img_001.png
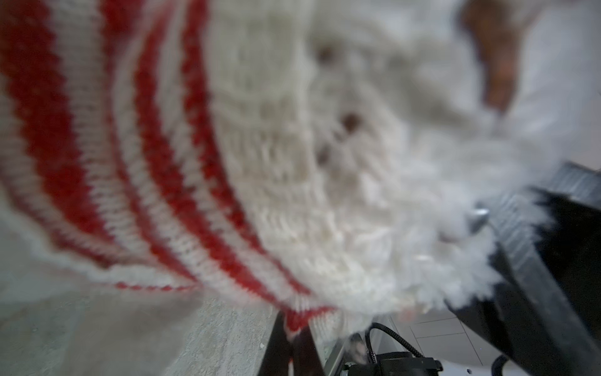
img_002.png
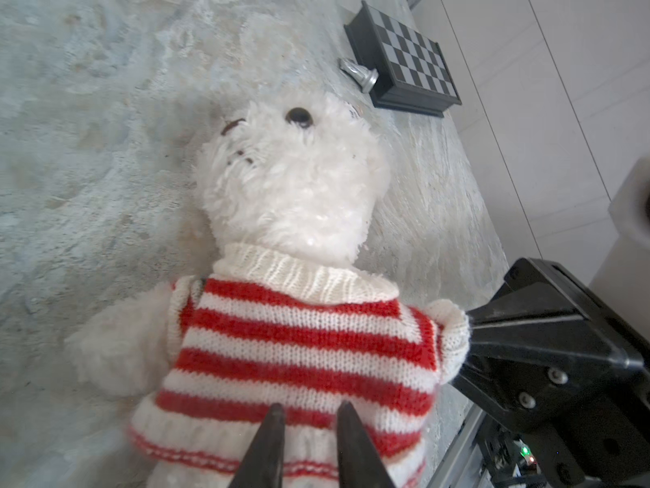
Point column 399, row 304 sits 13 cm from the camera.
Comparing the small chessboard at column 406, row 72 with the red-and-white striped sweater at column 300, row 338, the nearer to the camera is the red-and-white striped sweater.
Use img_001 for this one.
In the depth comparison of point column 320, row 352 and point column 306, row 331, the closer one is point column 306, row 331.
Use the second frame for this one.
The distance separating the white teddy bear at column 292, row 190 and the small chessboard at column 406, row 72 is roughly 39 cm.
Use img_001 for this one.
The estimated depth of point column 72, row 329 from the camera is 17 cm.
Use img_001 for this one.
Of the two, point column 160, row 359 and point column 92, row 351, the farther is point column 160, row 359.
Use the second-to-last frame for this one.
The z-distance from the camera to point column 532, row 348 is 7 cm.
